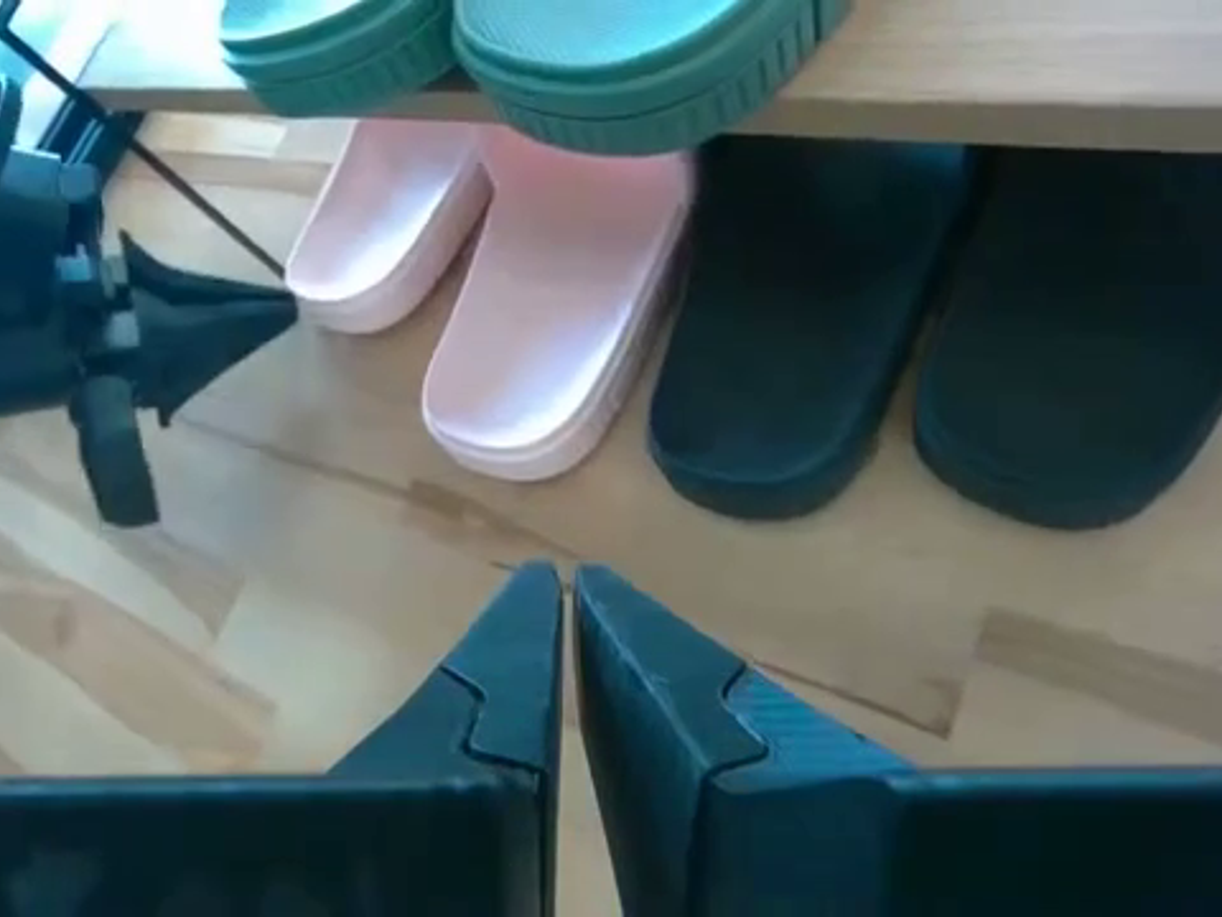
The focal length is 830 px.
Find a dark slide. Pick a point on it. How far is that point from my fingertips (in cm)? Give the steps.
Where the fingertips would meet: pixel (586, 602), depth ≈ 10.9 cm
Dark slide: pixel (823, 225), depth ≈ 29.0 cm
Forward = object depth - fingertip depth = 29.0 - 10.9 = 18.1 cm
Right of the fingertips ≈ 10.1 cm
Down from the fingertips ≈ -10.1 cm
Distance = sqrt(forward^2 + right^2 + down^2) = sqrt(18.1^2 + 10.1^2 + (-10.1)^2) = 23.1 cm
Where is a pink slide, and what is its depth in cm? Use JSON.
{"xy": [546, 340], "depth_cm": 32.9}
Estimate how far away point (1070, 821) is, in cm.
3.5
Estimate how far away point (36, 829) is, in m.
0.033
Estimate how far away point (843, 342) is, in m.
0.272
